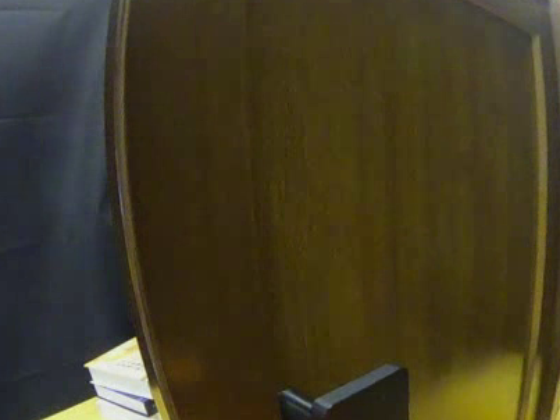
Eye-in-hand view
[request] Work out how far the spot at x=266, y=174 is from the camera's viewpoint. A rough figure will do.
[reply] Seen from the camera, the spot at x=266, y=174 lies at a depth of 0.15 meters.
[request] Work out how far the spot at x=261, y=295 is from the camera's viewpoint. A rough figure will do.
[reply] Seen from the camera, the spot at x=261, y=295 lies at a depth of 0.14 meters.
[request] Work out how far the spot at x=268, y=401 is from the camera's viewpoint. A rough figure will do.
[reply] Seen from the camera, the spot at x=268, y=401 lies at a depth of 0.14 meters.
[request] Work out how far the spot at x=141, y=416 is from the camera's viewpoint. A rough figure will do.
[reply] Seen from the camera, the spot at x=141, y=416 lies at a depth of 0.70 meters.
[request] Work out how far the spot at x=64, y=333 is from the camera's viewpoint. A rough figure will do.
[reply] Seen from the camera, the spot at x=64, y=333 lies at a depth of 1.16 meters.
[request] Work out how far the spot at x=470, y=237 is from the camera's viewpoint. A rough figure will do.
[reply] Seen from the camera, the spot at x=470, y=237 lies at a depth of 0.22 meters.
